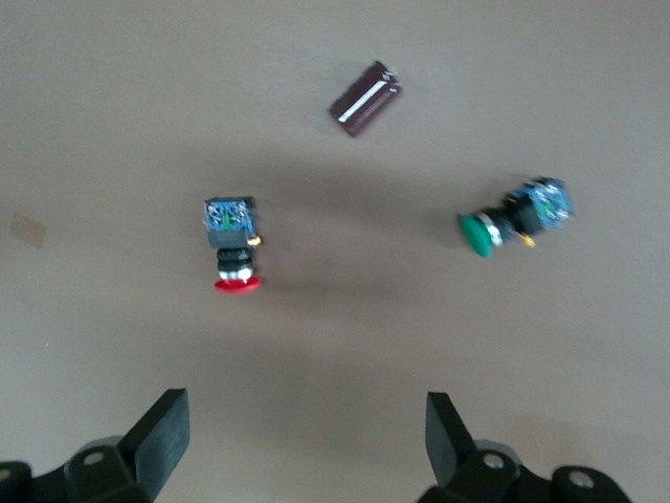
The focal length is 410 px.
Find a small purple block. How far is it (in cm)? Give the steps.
Position in the image: (378, 86)
Edge pixels: (340, 123), (392, 71)
Size in pixels = √((392 - 340)² + (123 - 71)²) = 74 px
Real size ≈ 5.2 cm
Depth = focal length · real size / size in pixels = 410 · 5.2 / 74 = 28.8 cm
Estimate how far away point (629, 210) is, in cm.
33.9
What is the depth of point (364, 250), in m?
0.357
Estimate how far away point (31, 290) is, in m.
0.378
